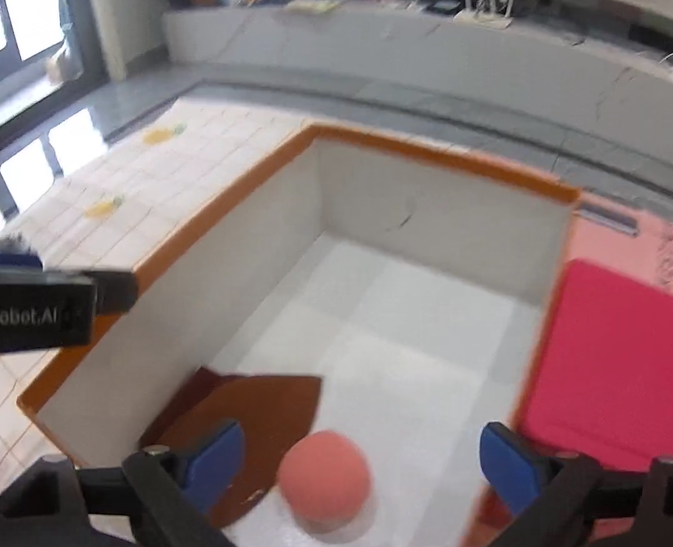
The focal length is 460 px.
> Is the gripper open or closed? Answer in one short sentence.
The gripper is open.
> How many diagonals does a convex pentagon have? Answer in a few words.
Five diagonals
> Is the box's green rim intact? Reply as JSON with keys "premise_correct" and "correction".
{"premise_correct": false, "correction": "The box's rim is orange, not green."}
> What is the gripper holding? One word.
Nothing
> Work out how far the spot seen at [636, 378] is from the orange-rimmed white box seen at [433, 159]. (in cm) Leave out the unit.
20.7
